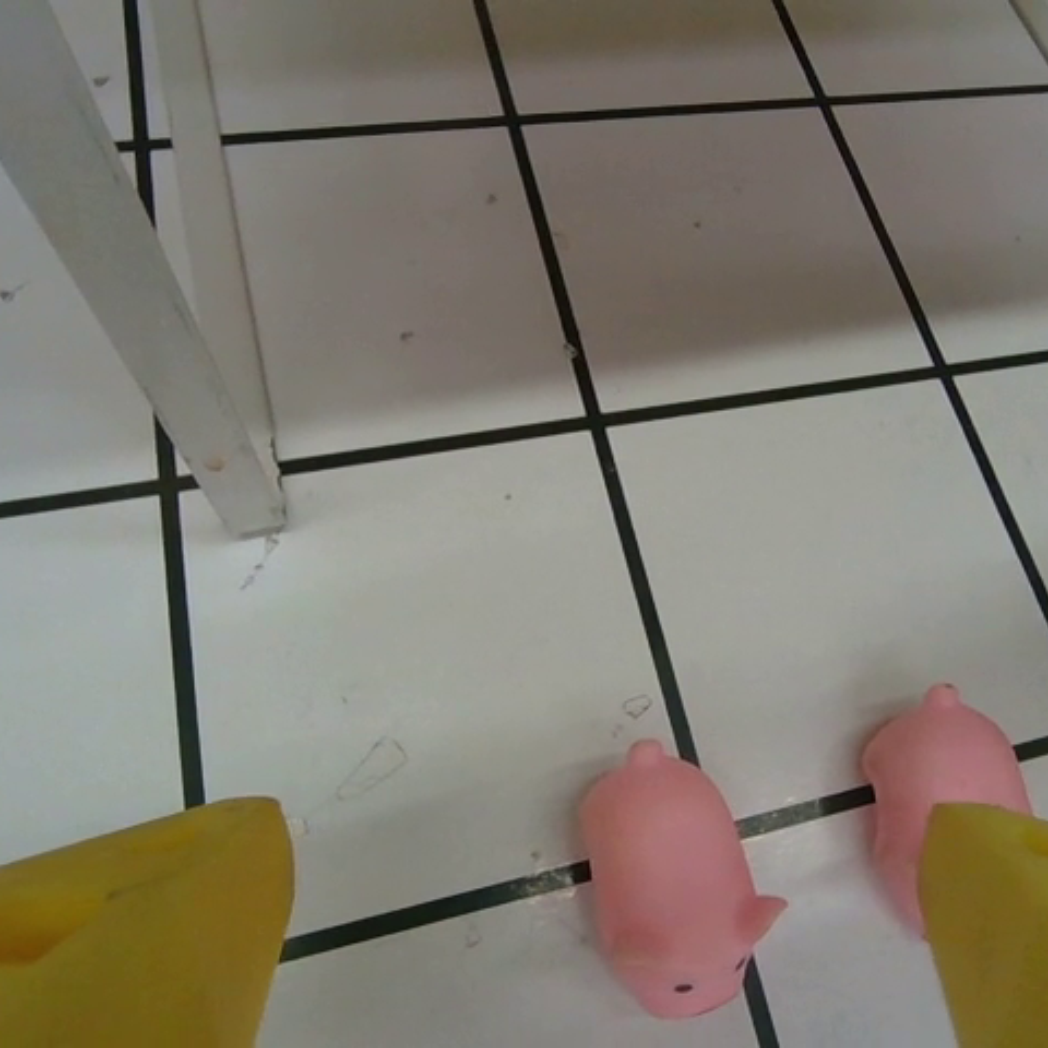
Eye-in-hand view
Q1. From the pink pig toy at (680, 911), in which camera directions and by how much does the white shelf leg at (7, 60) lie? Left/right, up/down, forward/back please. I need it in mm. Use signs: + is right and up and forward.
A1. (-73, 113, -67)

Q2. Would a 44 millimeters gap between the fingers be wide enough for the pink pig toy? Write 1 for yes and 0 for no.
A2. 1

